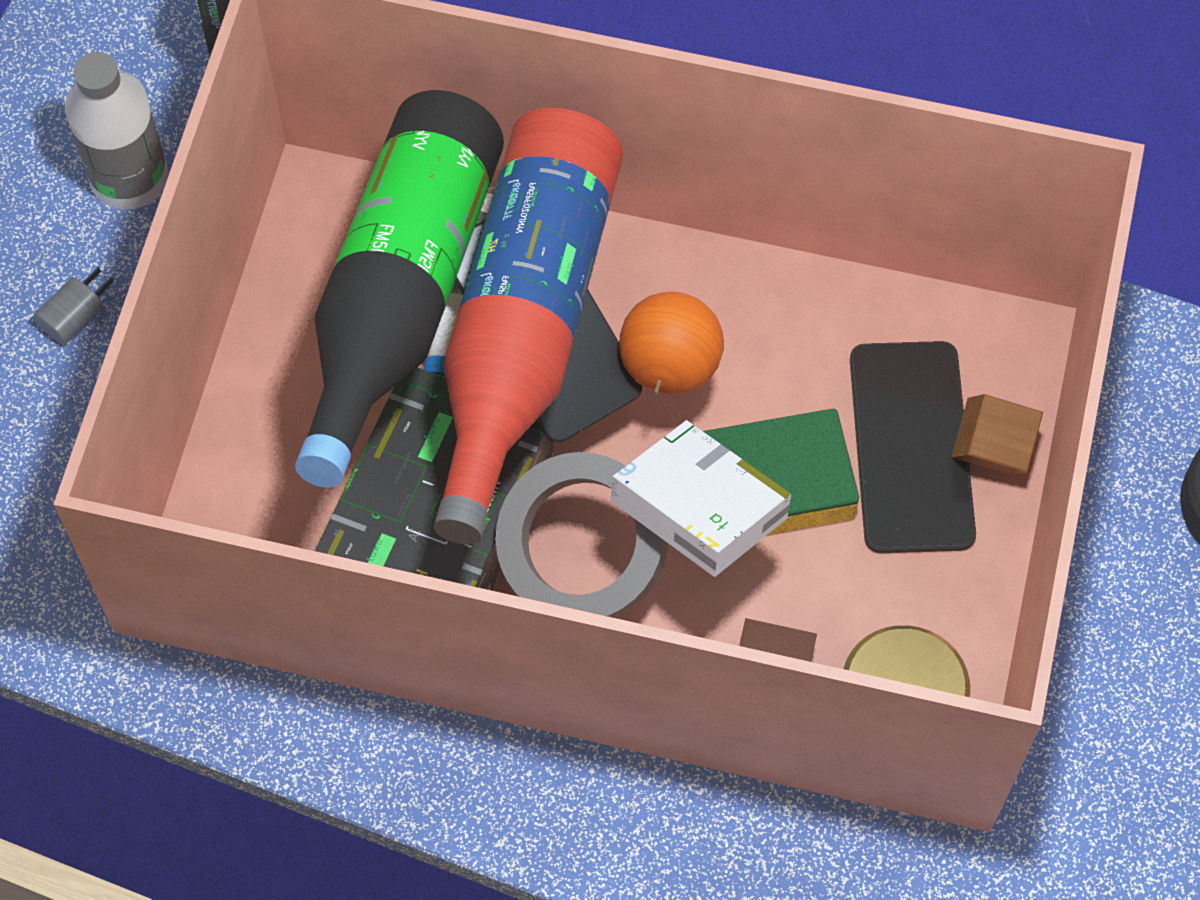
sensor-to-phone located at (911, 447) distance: 1.85 m
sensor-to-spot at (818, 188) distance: 1.84 m
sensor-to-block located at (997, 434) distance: 1.81 m
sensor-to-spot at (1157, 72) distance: 2.70 m
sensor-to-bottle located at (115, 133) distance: 1.85 m
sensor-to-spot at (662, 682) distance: 1.64 m
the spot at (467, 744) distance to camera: 1.77 m
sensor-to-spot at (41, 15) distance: 2.01 m
